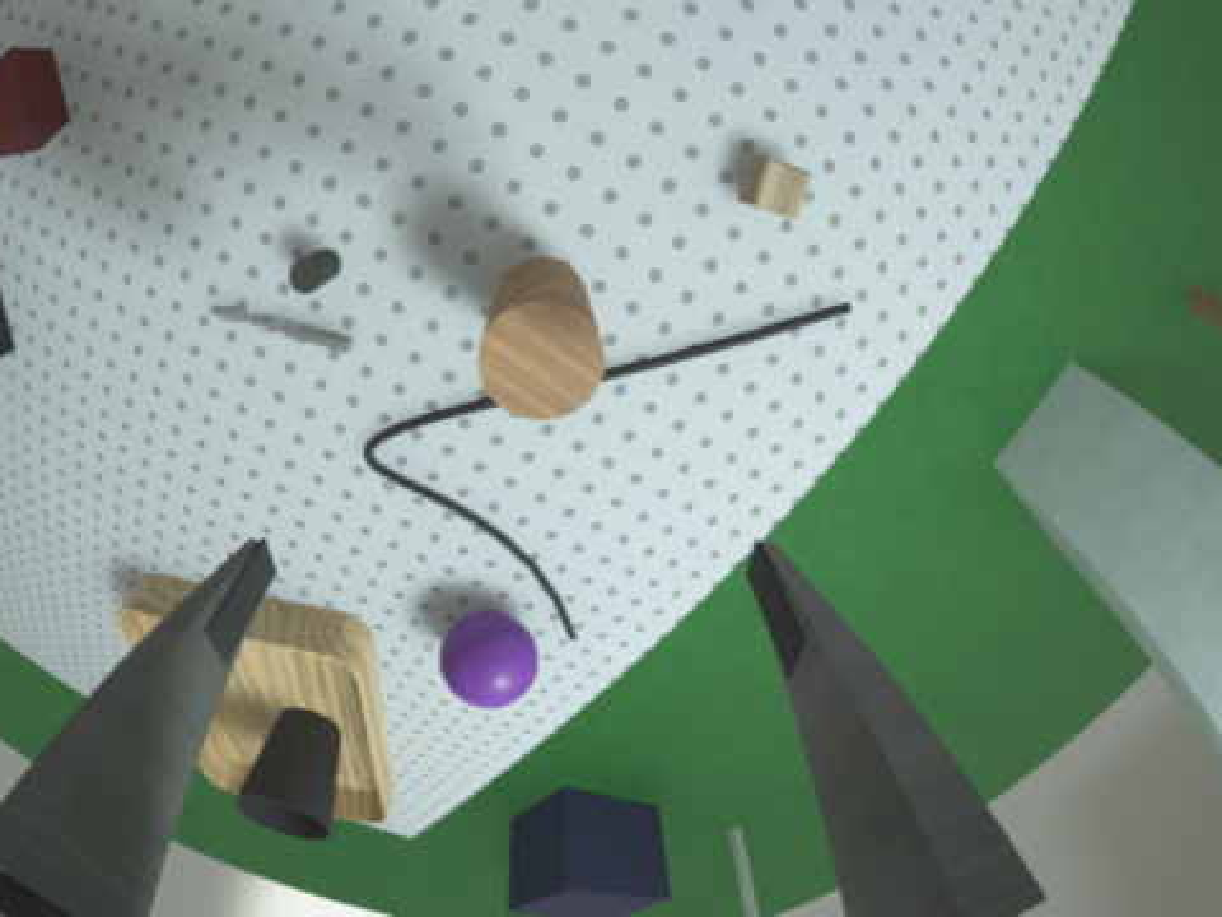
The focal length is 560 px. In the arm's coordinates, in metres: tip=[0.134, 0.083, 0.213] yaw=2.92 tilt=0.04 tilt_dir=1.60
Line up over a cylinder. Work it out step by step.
Cylinder: at (540, 342)
Going straight down, the gripper lands at: (524, 339)
Gap right in the image: about 0.008 m
Gap up in the image: about 0.023 m
Image right, in the arm's axes = (cos(yaw), sin(yaw)) = (cos(2.92), sin(2.92)) = (-0.976, 0.220)
Image up, in the arm's axes = (-sin(yaw), cos(yaw)) = (-0.220, -0.976)
Move = gap right * image right + gap up * image up = 0.008 * (-0.976, 0.220) + 0.023 * (-0.220, -0.976) = (-0.013, -0.021) m
Target = tip + move = (0.134, 0.083) + (-0.013, -0.021) = (0.121, 0.062) m
Distance to move = sqrt((-0.013)^2 + (-0.021)^2) = 0.025 m
Lined up before the move (within 0.02 m)? 0.025 >= 0.02, so no
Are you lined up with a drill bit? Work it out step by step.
Drill bit: at (286, 327)
Going straight down, the gripper lands at: (524, 339)
Gap right in the image: about -0.105 m
Gap up in the image: about 0.013 m
Image right, in the arm's axes = (cos(yaw), sin(yaw)) = (cos(2.92), sin(2.92)) = (-0.976, 0.220)
Image up, in the arm's axes = (-sin(yaw), cos(yaw)) = (-0.220, -0.976)
Move = gap right * image right + gap up * image up = -0.105 * (-0.976, 0.220) + 0.013 * (-0.220, -0.976) = (0.100, -0.036) m
Target = tip + move = (0.134, 0.083) + (0.100, -0.036) = (0.234, 0.047) m
Distance to move = sqrt(0.100^2 + (-0.036)^2) = 0.106 m
Lined up (within 0.02 m)? 0.106 >= 0.02, so no
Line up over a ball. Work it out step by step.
Ball: at (490, 658)
Going straight down, the gripper lands at: (524, 339)
Gap right in the image: about -0.021 m
Gap up in the image: about -0.153 m
Image right, in the arm's axes = (cos(yaw), sin(yaw)) = (cos(2.92), sin(2.92)) = (-0.976, 0.220)
Image up, in the arm's axes = (-sin(yaw), cos(yaw)) = (-0.220, -0.976)
Move = gap right * image right + gap up * image up = -0.021 * (-0.976, 0.220) + (-0.153) * (-0.220, -0.976) = (0.054, 0.145) m
Target = tip + move = (0.134, 0.083) + (0.054, 0.145) = (0.188, 0.228) m
Distance to move = sqrt(0.054^2 + 0.145^2) = 0.155 m
Lined up before the move (within 0.02 m)? 0.155 >= 0.02, so no
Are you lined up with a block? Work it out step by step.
Block: at (34, 108)
Going straight down, the gripper lands at: (524, 339)
Gap right in the image: about -0.226 m
Gap up in the image: about 0.144 m
Image right, in the arm's axes = (cos(yaw), sin(yaw)) = (cos(2.92), sin(2.92)) = (-0.976, 0.220)
Image up, in the arm's axes = (-sin(yaw), cos(yaw)) = (-0.220, -0.976)
Move = gap right * image right + gap up * image up = -0.226 * (-0.976, 0.220) + 0.144 * (-0.220, -0.976) = (0.189, -0.190) m
Target = tip + move = (0.134, 0.083) + (0.189, -0.190) = (0.323, -0.107) m
Distance to move = sqrt(0.189^2 + (-0.190)^2) = 0.268 m
Lined up (within 0.02 m)? 0.268 >= 0.02, so no
